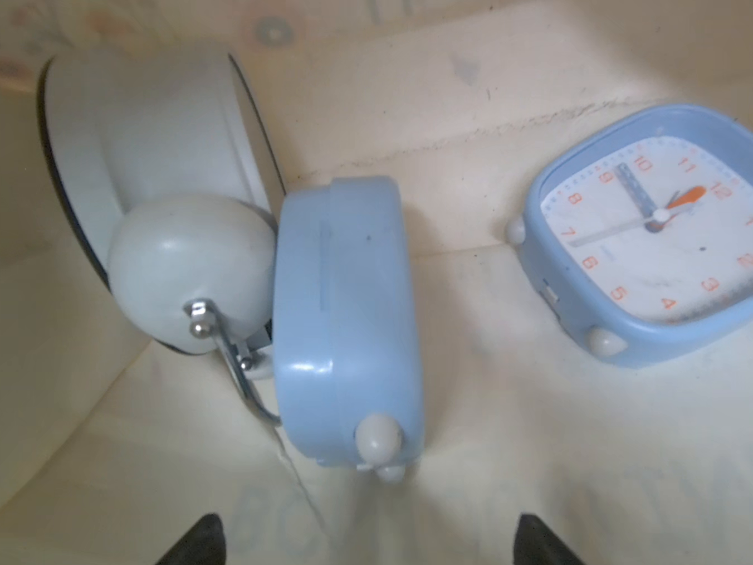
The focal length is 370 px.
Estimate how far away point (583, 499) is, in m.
0.146
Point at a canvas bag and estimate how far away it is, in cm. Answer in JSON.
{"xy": [563, 438], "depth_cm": 15.7}
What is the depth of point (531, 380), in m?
0.169
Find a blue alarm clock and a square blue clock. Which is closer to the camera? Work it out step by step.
Blue alarm clock: at (348, 321), depth ≈ 10.8 cm
Square blue clock: at (679, 235), depth ≈ 15.0 cm
Depths: 10.8 < 15.0
Closer to the camera: blue alarm clock
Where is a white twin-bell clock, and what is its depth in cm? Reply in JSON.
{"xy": [152, 189], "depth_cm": 12.3}
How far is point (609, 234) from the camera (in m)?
0.156
